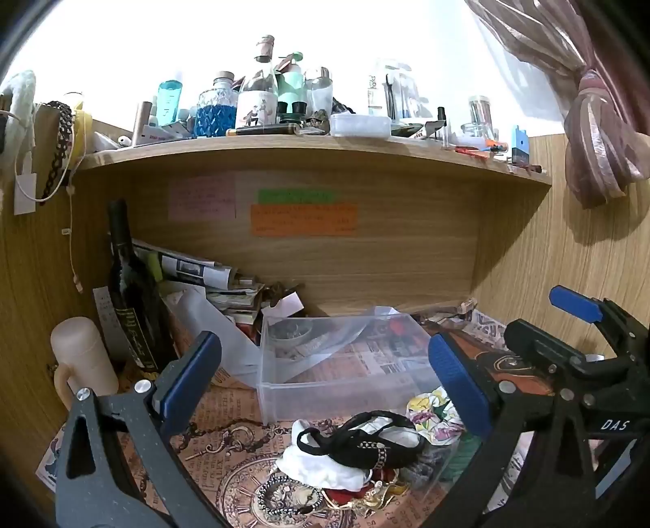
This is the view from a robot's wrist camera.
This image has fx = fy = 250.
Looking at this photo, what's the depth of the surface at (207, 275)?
34.6 cm
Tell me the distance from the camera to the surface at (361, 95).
42.2 cm
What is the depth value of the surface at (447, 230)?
52.3 cm
